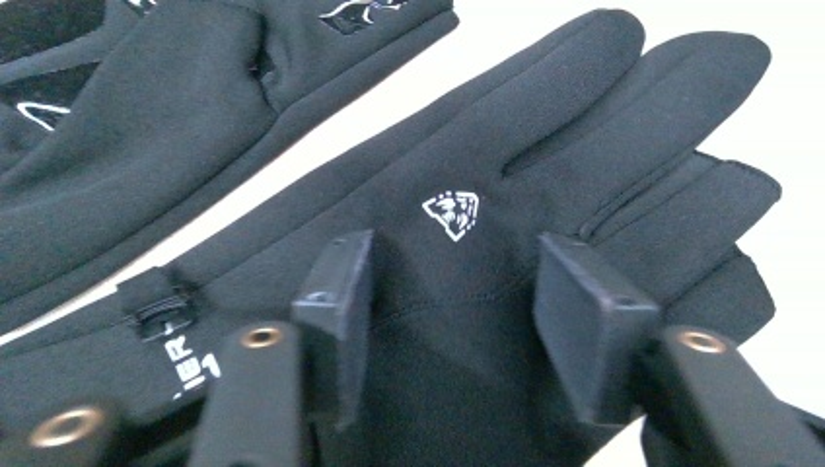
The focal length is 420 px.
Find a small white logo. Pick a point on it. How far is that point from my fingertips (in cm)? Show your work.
Where the fingertips would meet: pixel (445, 258), depth ≈ 11.2 cm
Small white logo: pixel (452, 216), depth ≈ 9.4 cm
Ahead = object depth − fingertip depth = 9.4 − 11.2 = -1.8 cm
Right of the fingertips ≈ 0.0 cm
Down from the fingertips ≈ -1.0 cm
Straight-line distance = √(ahead² + right² + down²) = √((-1.8)² + 0.0² + (-1.0)²) = 2.1 cm
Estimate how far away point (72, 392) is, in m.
0.082
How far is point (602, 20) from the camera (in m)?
0.113
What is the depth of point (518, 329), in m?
0.086
